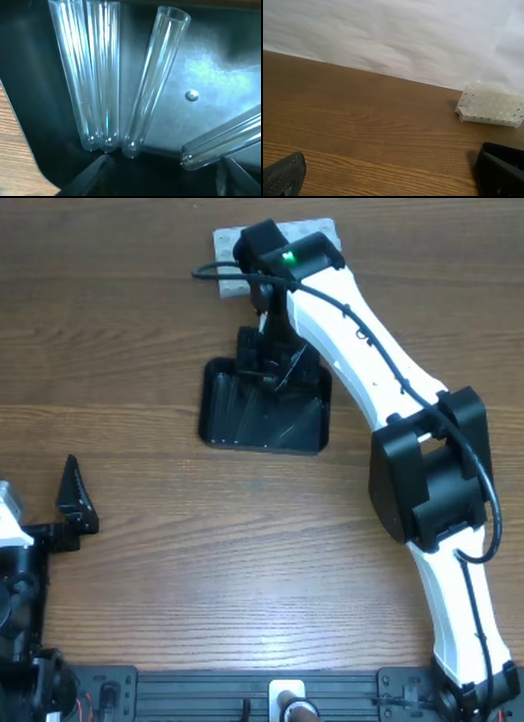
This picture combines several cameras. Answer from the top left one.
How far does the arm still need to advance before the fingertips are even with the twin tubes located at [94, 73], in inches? 2.7 in
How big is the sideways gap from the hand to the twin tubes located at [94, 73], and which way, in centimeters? left by 4.6 cm
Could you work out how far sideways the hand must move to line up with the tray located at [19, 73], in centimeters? left by 7.7 cm
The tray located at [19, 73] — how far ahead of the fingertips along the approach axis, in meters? 0.040 m
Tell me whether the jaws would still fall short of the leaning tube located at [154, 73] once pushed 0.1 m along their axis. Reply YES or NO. NO
